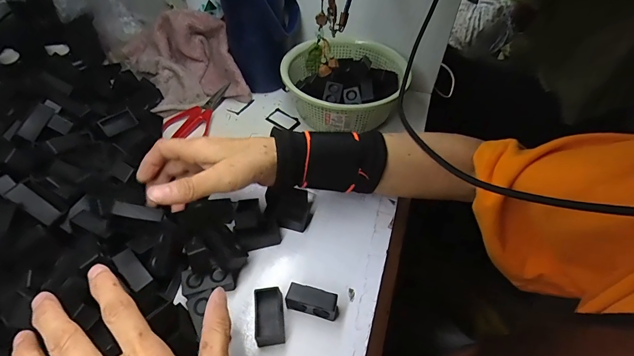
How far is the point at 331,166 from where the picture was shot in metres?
0.332

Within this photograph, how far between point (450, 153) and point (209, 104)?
0.355 meters

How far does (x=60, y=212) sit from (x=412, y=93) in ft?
1.658

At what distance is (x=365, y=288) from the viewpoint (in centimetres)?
31.6

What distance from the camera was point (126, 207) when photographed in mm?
301

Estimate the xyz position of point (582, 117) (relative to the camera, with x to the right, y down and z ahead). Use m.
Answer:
(0.675, -0.153, 0.884)

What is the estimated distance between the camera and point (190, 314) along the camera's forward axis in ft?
0.932

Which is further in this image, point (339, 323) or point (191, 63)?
point (191, 63)

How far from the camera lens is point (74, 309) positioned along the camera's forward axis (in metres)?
0.249

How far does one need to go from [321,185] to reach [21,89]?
13.94 inches

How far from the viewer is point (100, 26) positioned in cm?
56.6

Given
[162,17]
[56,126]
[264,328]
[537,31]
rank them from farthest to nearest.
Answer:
[537,31], [162,17], [56,126], [264,328]

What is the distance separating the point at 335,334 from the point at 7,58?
2.072 ft

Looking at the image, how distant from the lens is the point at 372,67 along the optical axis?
19.82 inches

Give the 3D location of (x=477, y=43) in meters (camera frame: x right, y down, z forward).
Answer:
(0.326, -0.272, 0.703)

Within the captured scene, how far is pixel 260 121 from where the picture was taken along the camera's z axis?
0.523 metres

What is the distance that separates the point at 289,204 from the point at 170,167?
12.2cm

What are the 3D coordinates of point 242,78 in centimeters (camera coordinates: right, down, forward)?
(-11.5, -15.2, 53.2)

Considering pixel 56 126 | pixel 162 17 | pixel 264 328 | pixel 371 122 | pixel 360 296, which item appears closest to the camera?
pixel 264 328

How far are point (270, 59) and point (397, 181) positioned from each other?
0.955ft

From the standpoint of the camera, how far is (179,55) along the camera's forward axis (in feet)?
1.830

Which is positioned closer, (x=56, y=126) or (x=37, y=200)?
(x=37, y=200)

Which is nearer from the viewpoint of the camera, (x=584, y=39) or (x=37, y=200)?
(x=37, y=200)
